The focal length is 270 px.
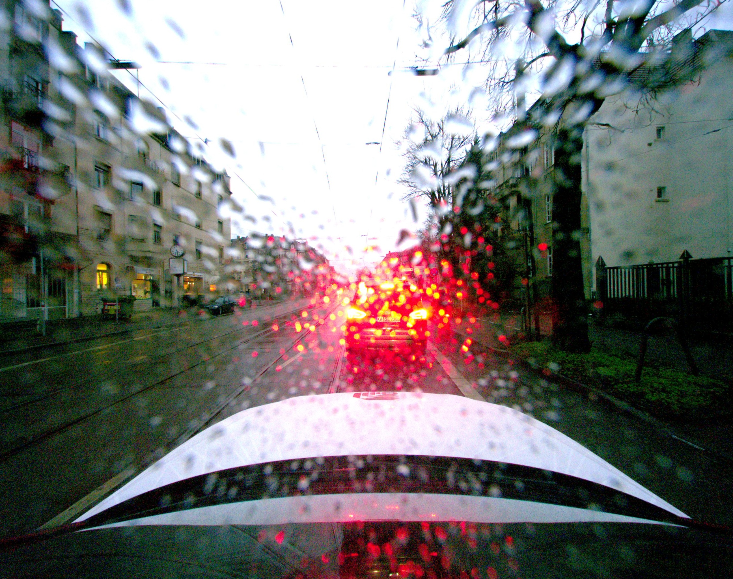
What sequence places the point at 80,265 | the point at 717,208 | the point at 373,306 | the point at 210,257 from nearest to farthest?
1. the point at 373,306
2. the point at 717,208
3. the point at 80,265
4. the point at 210,257

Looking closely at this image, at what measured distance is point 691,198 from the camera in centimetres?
1664

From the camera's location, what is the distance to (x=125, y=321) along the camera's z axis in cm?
1520

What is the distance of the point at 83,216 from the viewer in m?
17.7

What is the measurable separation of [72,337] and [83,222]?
1186cm

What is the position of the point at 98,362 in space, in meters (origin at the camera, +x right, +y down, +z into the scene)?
(-6.36, 1.71, 6.40)

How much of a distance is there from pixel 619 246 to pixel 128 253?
113ft

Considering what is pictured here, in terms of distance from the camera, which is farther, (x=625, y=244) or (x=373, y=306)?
(x=625, y=244)

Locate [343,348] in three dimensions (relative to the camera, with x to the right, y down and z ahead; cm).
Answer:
(-58, 123, 563)

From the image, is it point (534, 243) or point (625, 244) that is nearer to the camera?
point (534, 243)

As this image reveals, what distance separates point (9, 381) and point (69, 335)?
24.9 feet

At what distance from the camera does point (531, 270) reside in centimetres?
693

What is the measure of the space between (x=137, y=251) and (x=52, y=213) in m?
5.52

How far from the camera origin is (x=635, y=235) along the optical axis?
57.7 feet

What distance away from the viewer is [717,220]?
1547 cm

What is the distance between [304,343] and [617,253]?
20.4 metres

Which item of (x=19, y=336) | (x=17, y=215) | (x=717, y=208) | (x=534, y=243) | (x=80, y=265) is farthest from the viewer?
(x=80, y=265)

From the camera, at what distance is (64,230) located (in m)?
16.5

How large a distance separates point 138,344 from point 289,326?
4843 millimetres

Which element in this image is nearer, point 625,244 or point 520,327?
point 520,327

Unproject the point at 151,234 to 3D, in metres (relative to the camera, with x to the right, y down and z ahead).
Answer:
(-17.67, -4.25, 22.02)

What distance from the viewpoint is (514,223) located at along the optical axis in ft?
72.1

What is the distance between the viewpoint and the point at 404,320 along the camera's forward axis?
569 centimetres
